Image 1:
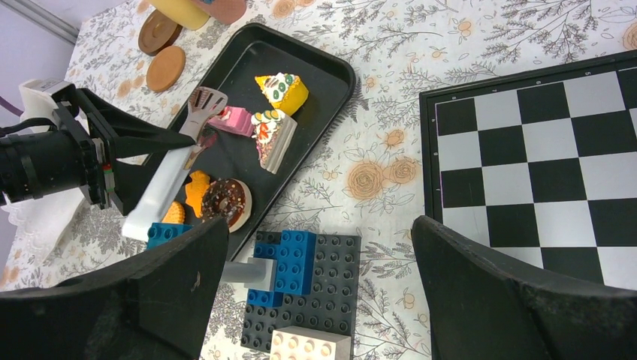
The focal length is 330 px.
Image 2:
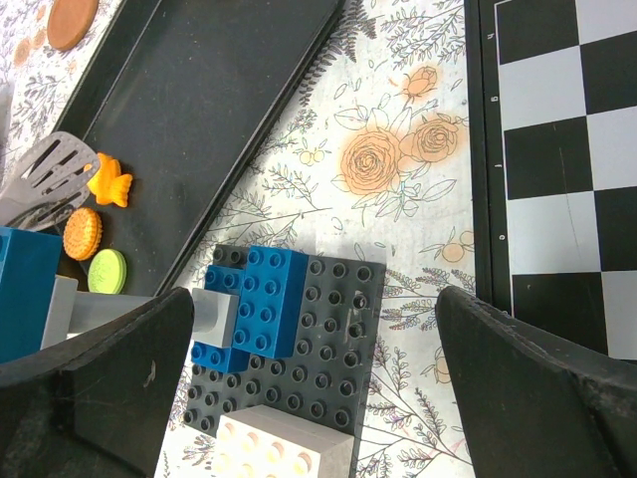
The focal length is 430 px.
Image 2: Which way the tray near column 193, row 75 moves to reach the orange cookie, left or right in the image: left.
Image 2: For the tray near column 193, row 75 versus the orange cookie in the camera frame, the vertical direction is up.
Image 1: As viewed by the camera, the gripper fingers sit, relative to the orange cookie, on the right.
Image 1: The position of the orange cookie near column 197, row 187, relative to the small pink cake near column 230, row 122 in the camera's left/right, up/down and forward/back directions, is 50 mm left, 85 mm down and 18 mm forward.
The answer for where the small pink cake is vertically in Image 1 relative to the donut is up.
